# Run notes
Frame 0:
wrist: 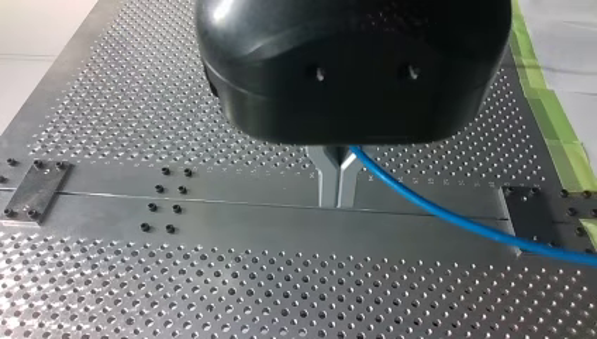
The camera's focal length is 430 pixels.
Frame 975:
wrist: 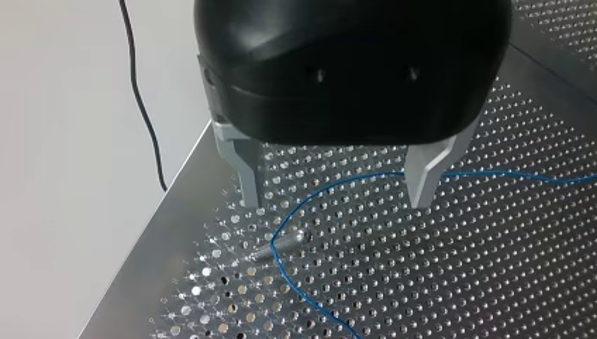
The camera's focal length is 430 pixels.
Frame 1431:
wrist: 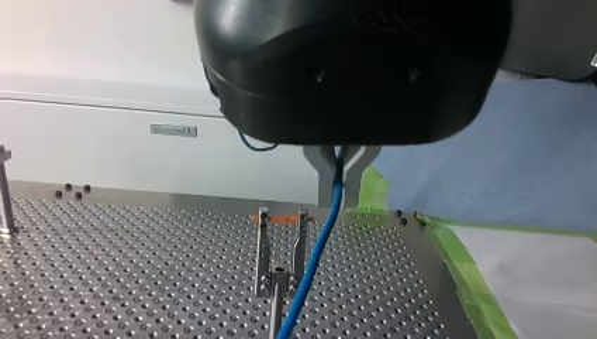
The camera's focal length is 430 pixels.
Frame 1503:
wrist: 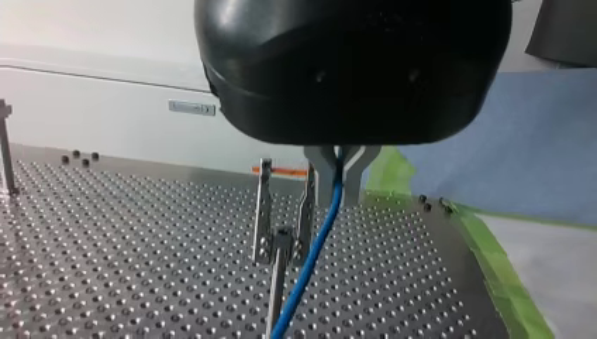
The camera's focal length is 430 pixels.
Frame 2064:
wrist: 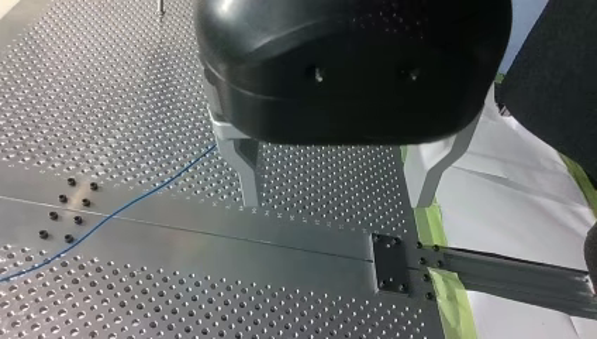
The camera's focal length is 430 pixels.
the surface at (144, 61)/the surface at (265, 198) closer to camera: the surface at (265, 198)
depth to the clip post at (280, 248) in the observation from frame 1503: 244 mm
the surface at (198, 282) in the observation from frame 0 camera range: 476 mm
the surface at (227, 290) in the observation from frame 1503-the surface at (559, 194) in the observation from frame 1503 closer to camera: the surface at (227, 290) in the observation from frame 1503
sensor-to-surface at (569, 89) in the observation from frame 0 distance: 704 mm
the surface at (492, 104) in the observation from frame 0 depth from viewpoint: 673 mm
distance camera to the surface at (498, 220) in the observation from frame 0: 534 mm
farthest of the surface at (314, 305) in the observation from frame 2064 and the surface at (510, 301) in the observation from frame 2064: the surface at (510, 301) in the observation from frame 2064
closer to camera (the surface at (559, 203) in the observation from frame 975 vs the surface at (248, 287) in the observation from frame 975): the surface at (248, 287) in the observation from frame 975
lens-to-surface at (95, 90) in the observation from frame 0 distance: 683 mm
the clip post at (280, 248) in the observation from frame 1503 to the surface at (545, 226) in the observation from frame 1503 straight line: 527 mm
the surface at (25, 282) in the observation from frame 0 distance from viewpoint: 473 mm
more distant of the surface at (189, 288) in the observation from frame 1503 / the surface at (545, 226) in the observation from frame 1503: the surface at (545, 226) in the observation from frame 1503
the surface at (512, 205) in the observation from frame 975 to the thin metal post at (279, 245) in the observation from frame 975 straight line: 319 mm
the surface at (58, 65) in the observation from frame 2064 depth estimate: 749 mm
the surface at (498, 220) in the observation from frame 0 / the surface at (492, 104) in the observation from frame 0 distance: 224 mm
